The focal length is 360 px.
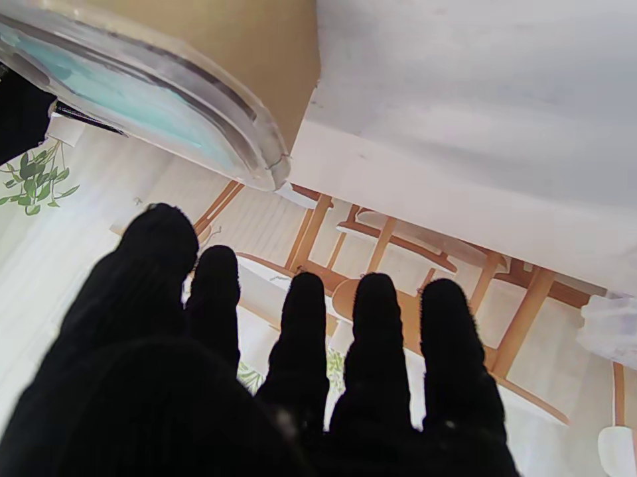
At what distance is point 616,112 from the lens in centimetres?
14.6

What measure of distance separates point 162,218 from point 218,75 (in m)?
0.05

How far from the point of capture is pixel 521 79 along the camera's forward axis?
0.482 feet

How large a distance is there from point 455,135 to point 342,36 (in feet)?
0.27

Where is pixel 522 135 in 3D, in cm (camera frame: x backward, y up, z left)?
(-17.9, 4.8, -9.4)

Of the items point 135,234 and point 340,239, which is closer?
point 135,234

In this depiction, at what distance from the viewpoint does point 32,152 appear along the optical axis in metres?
0.66

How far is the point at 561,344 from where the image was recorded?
0.41m

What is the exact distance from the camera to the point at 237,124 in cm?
12.6

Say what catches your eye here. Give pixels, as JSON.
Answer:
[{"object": "lid", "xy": [132, 93]}]

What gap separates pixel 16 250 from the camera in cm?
59.9

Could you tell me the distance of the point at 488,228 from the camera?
300 millimetres

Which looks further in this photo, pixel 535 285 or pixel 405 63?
pixel 535 285

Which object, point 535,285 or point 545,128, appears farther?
point 535,285

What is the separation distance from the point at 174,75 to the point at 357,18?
8.0 centimetres

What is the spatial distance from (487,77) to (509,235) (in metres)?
0.18

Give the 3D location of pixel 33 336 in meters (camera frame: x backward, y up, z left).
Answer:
(-0.527, -0.157, 0.453)

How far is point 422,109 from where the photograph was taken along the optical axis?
187 millimetres
